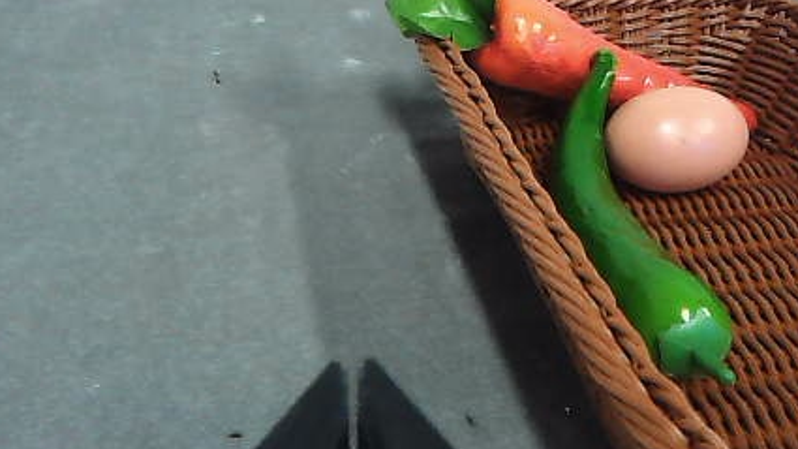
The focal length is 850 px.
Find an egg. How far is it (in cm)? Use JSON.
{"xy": [675, 139], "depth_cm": 34.3}
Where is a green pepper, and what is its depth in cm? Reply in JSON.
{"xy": [684, 324], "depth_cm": 25.0}
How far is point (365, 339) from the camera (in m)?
0.309
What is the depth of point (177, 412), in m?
0.278
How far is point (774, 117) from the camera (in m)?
0.413
